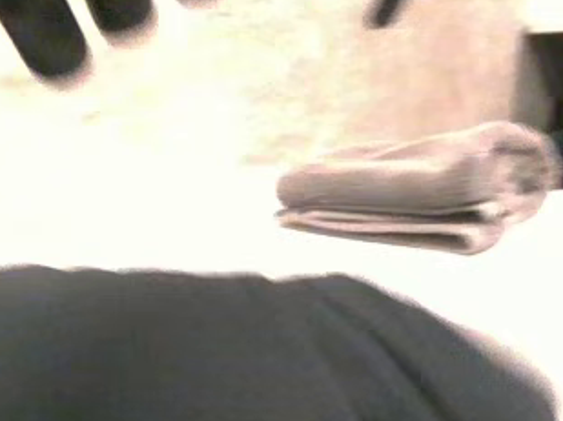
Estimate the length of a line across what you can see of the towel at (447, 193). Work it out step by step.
True size ≈ 25.3 cm
Opposite edges: (280, 221), (562, 174)
Apparent size = √((562 − 280)² + (221 − 174)²) = 286 px
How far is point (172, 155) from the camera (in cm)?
90.5
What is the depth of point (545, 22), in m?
1.770
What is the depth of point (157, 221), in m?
0.751
